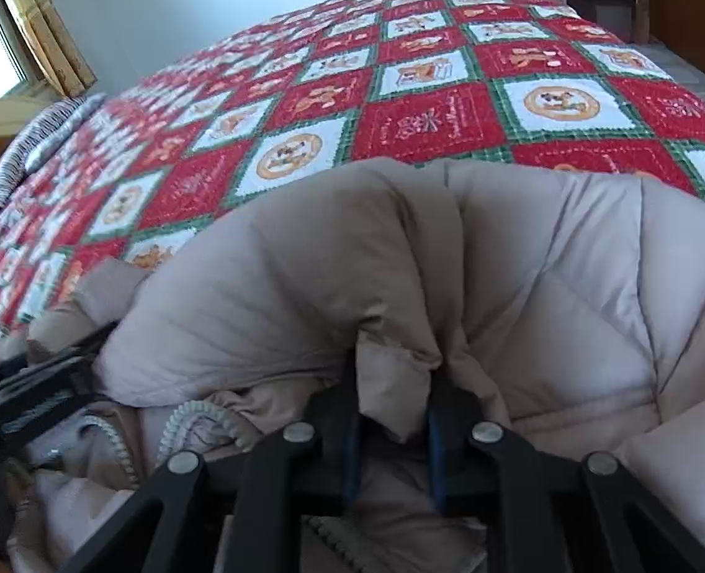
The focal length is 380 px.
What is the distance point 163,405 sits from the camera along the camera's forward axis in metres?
0.128

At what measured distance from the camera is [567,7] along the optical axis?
0.337 m

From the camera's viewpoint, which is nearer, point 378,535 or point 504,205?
point 378,535

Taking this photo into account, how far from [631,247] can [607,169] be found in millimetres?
77

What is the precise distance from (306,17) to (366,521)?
3.107ft

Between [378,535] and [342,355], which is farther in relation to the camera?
[342,355]

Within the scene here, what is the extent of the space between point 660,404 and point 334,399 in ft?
0.309

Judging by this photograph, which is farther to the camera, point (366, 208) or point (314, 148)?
point (314, 148)

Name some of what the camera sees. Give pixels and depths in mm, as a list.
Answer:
- open zipper (179, 425): 117 mm

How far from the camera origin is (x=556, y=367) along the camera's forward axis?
99 mm

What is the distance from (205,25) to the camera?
1.585m

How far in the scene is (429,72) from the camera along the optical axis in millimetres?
272

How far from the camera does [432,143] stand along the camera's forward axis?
204 mm

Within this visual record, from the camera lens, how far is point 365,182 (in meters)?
0.112

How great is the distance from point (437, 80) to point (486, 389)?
0.816ft

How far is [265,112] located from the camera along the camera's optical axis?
0.326m

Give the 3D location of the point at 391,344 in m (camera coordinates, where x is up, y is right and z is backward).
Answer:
(-0.016, 0.010, -0.102)

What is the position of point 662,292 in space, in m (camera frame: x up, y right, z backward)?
(-0.004, 0.093, -0.087)
